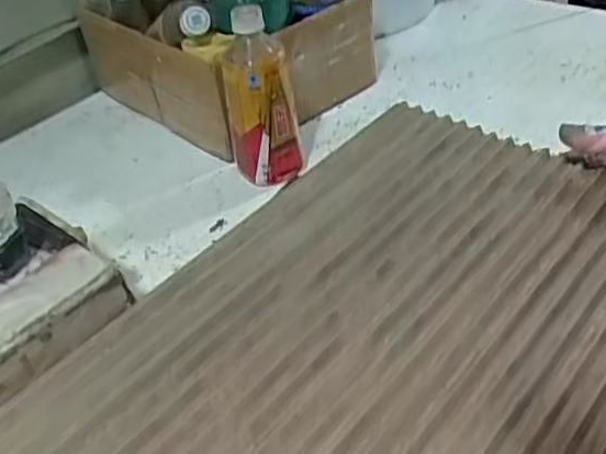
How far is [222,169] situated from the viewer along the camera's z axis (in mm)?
793

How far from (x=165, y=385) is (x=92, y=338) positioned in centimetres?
7.8

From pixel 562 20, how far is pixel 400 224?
594mm

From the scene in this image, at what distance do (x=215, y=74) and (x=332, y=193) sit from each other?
0.20 metres

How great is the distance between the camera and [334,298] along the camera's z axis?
0.52 m

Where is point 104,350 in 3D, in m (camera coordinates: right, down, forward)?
(-0.143, 0.089, 0.501)

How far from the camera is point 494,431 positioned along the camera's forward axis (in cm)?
41.9

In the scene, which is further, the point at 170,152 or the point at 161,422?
the point at 170,152

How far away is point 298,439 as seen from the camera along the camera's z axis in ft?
1.39

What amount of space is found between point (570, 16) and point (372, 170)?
0.57 meters

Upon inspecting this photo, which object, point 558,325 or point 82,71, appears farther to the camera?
point 82,71

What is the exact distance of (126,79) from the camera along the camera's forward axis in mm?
882

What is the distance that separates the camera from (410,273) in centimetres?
54.1

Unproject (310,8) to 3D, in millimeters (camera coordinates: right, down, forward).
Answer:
(8, -256, 820)

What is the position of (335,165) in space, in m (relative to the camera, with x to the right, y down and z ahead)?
(0.030, -0.058, 0.651)

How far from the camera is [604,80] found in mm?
875

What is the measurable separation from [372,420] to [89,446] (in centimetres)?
17.8

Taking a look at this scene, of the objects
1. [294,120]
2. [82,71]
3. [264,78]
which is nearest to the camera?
[264,78]

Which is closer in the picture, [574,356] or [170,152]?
[574,356]

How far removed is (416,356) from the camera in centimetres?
46.9

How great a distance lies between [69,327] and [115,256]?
197 millimetres

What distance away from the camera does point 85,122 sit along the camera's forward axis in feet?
3.00

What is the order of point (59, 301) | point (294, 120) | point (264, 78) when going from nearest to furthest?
point (59, 301)
point (264, 78)
point (294, 120)
